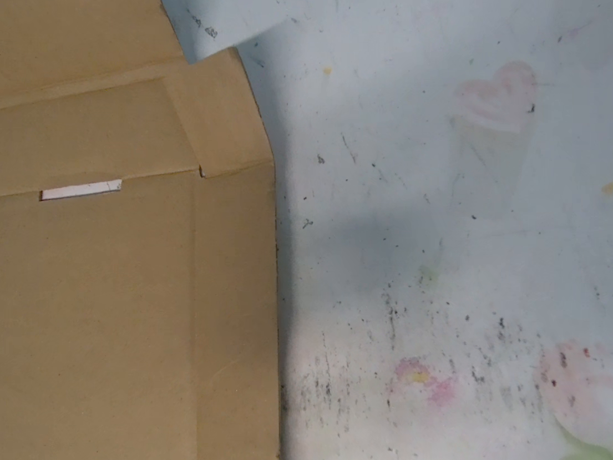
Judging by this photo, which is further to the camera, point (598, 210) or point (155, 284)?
point (155, 284)

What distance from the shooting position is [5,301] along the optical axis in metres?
0.224

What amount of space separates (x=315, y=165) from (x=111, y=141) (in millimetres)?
128

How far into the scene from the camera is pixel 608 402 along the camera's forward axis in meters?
0.153

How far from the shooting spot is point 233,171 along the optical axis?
0.689ft

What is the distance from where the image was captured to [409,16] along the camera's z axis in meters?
0.210

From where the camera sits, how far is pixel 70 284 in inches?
8.55

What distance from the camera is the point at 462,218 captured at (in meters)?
0.182

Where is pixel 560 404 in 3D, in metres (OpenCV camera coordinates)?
(0.109, 0.071, 0.157)

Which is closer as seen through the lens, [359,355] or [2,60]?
[359,355]

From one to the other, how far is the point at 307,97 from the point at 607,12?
0.143 metres

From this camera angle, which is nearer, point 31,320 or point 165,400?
point 165,400

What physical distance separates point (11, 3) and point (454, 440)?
0.289 m

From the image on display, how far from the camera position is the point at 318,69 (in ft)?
0.702

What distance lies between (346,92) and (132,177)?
13.1cm

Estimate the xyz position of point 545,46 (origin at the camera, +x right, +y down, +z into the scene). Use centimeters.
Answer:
(11.3, -8.0, 19.2)

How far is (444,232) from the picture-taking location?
0.598 feet

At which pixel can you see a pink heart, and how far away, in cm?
[500, 101], 19.1 cm
